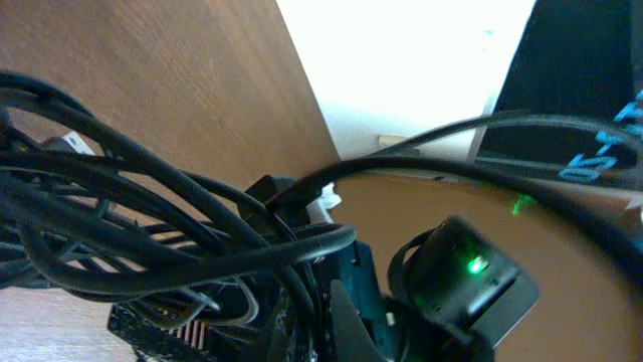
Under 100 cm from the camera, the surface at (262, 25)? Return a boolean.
true
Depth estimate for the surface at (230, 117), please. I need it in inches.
It's 18.5 in away.
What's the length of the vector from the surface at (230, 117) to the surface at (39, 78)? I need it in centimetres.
24.3 cm or so.
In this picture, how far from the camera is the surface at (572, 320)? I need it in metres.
0.765 m, roughly.
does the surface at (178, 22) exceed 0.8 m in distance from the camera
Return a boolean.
false
